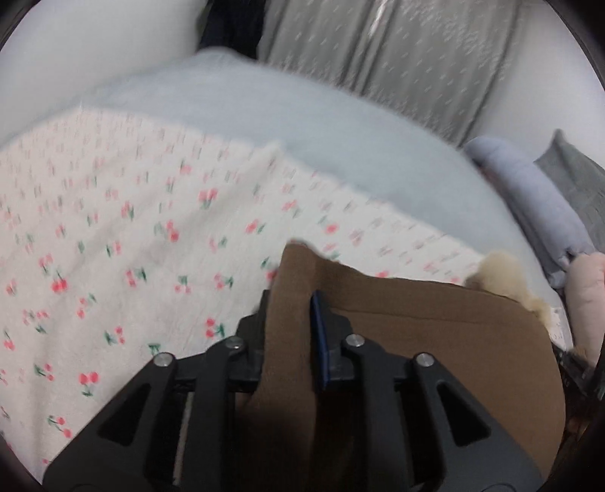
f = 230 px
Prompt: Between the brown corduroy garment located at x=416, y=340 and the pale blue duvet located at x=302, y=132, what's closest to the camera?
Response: the brown corduroy garment

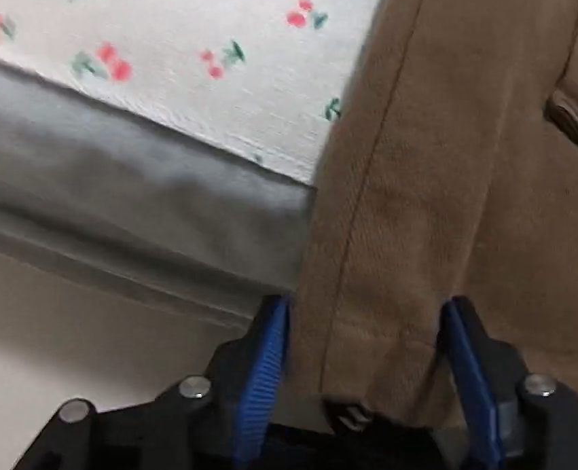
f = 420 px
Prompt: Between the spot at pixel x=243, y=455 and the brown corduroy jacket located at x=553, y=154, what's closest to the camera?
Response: the spot at pixel x=243, y=455

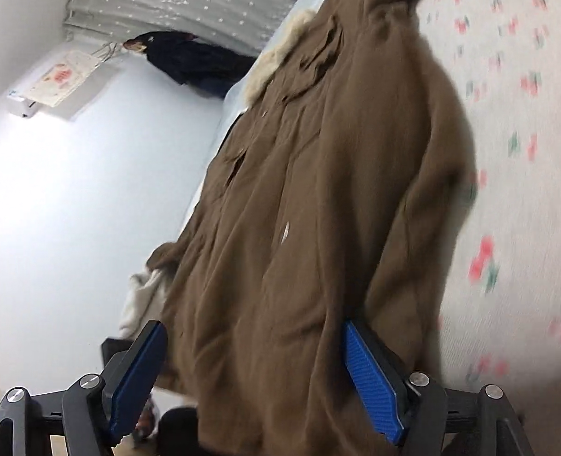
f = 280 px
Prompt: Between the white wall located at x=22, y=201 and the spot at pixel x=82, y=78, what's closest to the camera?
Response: the white wall located at x=22, y=201

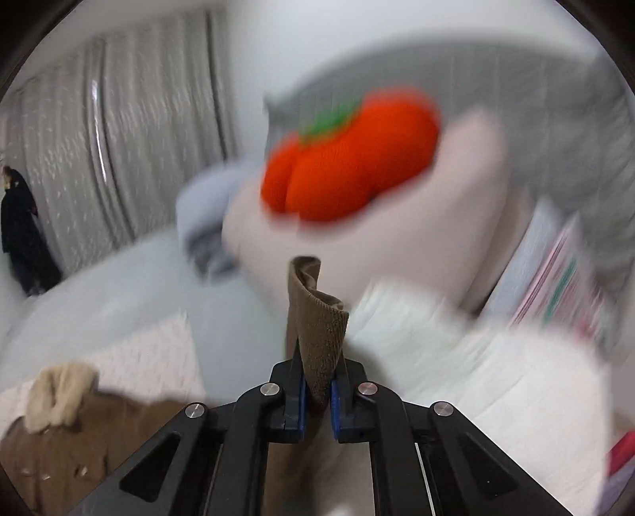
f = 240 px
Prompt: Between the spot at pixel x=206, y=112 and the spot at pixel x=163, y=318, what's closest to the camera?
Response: the spot at pixel x=163, y=318

